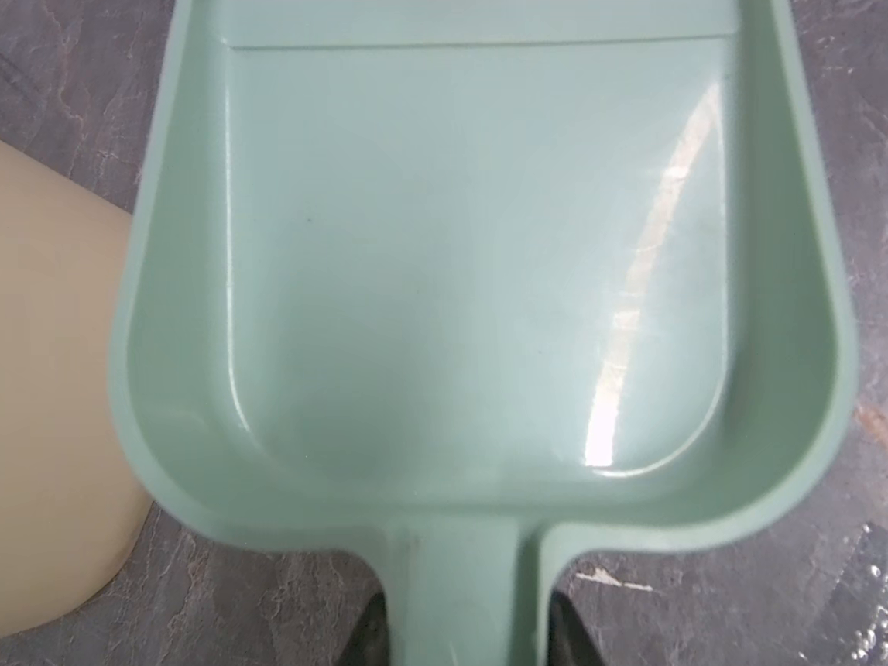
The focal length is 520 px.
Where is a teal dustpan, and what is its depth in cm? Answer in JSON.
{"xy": [481, 248], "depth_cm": 12.7}
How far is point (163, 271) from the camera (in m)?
0.110
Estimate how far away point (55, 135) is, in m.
0.349
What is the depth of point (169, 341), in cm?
11.0
